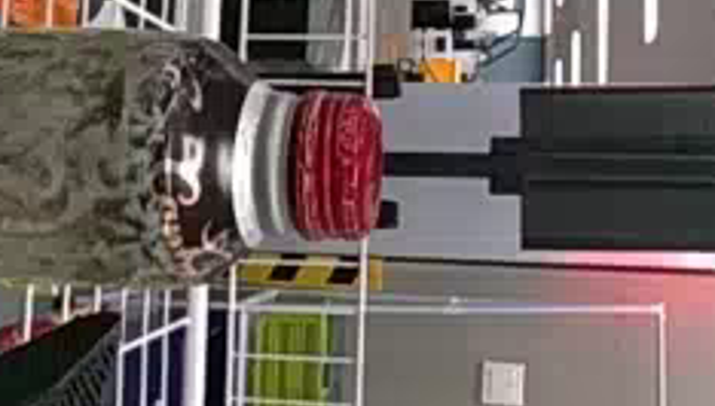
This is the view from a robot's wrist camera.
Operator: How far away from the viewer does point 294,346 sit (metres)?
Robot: 1.790
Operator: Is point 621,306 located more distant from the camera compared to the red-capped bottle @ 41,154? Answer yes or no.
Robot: Yes
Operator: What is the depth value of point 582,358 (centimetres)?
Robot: 190.8
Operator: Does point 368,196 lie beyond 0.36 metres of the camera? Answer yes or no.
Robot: No
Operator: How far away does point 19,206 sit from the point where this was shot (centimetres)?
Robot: 14.4
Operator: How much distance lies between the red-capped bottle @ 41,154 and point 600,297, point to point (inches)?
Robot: 76.8
